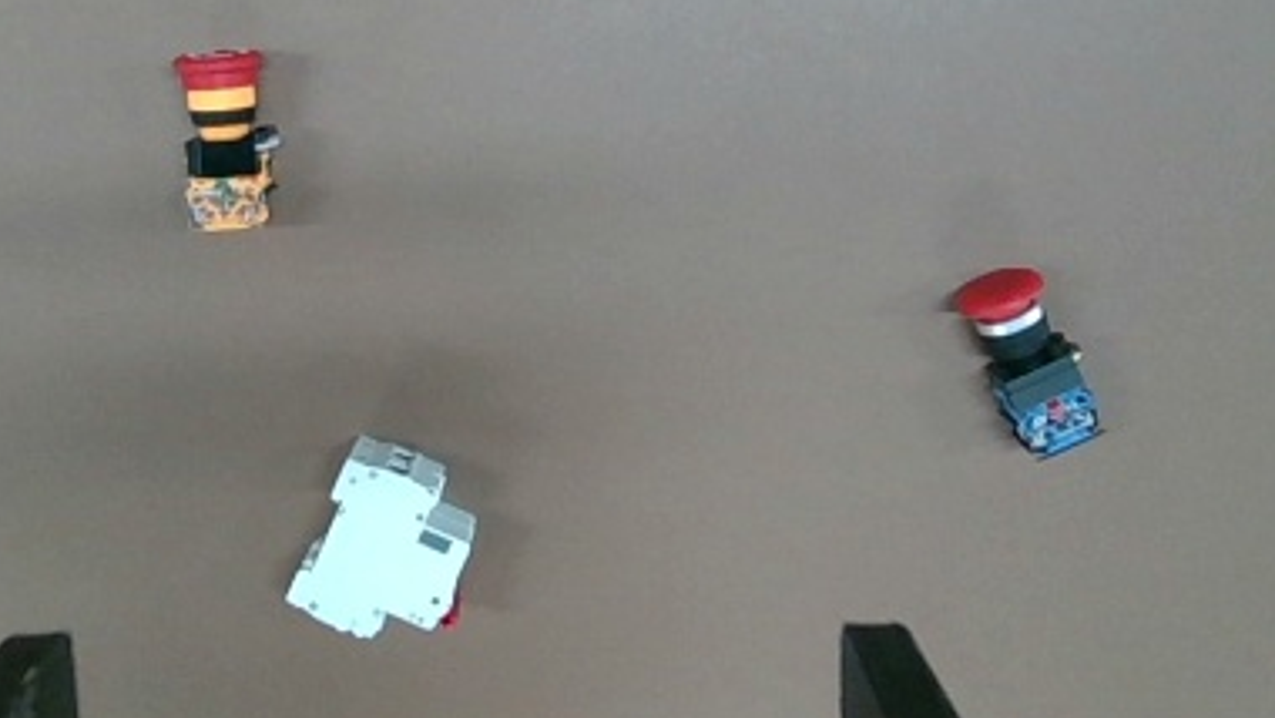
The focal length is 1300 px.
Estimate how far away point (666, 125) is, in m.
0.580
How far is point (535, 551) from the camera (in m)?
0.606
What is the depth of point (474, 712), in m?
0.617
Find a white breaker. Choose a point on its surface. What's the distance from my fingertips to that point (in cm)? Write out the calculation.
Where the fingertips would meet: pixel (459, 652), depth ~ 16.4 cm
White breaker: pixel (390, 551), depth ~ 57.1 cm
Ahead = object depth - fingertip depth = 57.1 - 16.4 = 40.7 cm
Right of the fingertips ~ -5.7 cm
Down from the fingertips ~ 10.4 cm
Straight-line distance = sqrt(ahead**2 + right**2 + down**2) = sqrt(40.7**2 + (-5.7)**2 + 10.4**2) = 42.4 cm
